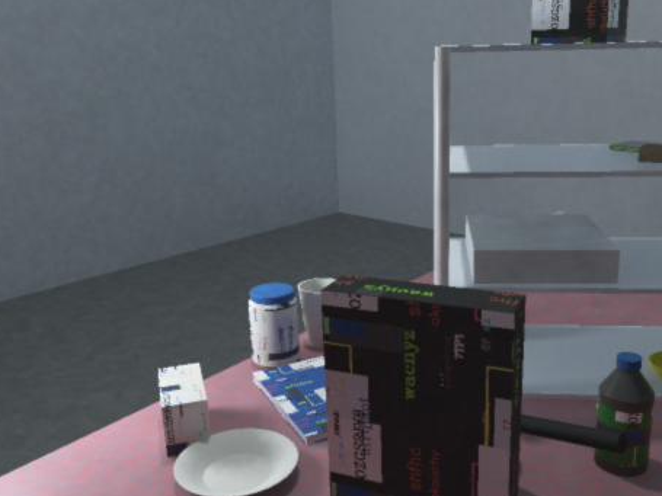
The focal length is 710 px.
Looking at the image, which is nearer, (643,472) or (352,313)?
(352,313)

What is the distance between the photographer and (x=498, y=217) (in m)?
1.238

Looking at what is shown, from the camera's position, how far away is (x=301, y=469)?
3.061ft

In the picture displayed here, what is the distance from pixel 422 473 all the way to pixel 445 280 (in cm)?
36.5

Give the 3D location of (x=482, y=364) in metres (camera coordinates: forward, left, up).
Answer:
(0.674, -0.146, -0.112)

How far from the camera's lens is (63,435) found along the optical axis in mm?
2612

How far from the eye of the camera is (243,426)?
3.432 ft

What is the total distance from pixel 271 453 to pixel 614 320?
0.770 m

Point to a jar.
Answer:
(274,325)

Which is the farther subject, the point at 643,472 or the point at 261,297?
the point at 261,297

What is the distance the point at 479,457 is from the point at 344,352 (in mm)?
173

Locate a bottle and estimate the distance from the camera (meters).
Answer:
(626,415), 0.853 meters

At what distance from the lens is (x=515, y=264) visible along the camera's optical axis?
41.17 inches

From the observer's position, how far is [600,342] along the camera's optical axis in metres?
1.250

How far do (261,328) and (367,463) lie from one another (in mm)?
482

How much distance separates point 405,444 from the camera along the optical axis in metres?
0.737

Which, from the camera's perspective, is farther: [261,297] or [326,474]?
[261,297]

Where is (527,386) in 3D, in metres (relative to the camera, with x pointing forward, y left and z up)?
(1.105, -0.312, -0.219)

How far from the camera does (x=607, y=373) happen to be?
113.4 cm
